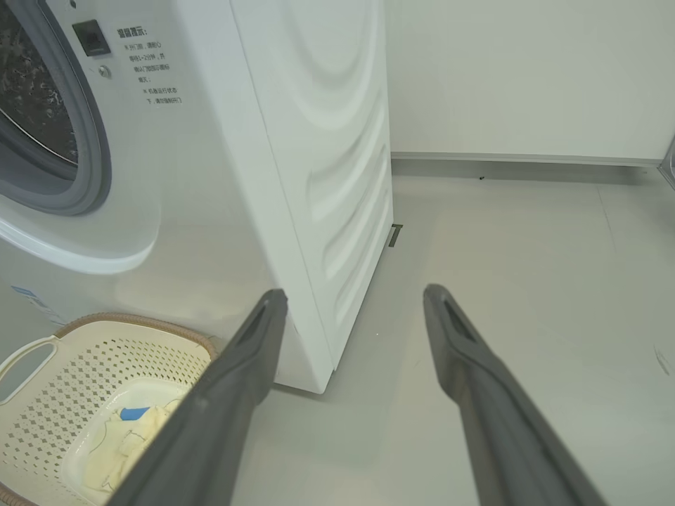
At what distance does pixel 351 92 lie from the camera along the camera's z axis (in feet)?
1.448

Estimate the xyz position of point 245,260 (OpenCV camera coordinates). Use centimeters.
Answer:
(-8.5, 0.7, 33.3)

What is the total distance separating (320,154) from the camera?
386 mm

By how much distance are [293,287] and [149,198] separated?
0.163 meters

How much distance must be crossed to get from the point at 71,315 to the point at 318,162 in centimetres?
53.5

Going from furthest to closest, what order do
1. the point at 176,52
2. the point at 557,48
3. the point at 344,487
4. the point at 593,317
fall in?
the point at 557,48 → the point at 593,317 → the point at 344,487 → the point at 176,52

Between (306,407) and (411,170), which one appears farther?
(411,170)

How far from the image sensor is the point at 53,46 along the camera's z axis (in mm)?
261

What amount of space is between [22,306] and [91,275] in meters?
0.488

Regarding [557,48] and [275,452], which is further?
[557,48]

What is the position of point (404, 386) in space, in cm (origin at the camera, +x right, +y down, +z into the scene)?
(10.1, 19.7, 50.6)

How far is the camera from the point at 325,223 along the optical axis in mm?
421

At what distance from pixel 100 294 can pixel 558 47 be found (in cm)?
95.2

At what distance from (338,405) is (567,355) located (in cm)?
35.8

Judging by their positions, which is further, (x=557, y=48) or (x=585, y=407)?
(x=557, y=48)

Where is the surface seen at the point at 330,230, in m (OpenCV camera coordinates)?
(-0.008, -0.027, 0.436)

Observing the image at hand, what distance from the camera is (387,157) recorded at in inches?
25.19

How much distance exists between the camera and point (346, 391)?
51.5 cm

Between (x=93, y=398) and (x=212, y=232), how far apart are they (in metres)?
0.422

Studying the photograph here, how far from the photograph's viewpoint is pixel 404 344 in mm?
561

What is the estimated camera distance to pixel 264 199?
0.302m

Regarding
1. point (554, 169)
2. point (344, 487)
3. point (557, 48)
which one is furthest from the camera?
point (554, 169)

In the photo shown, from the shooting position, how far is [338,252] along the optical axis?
475 millimetres
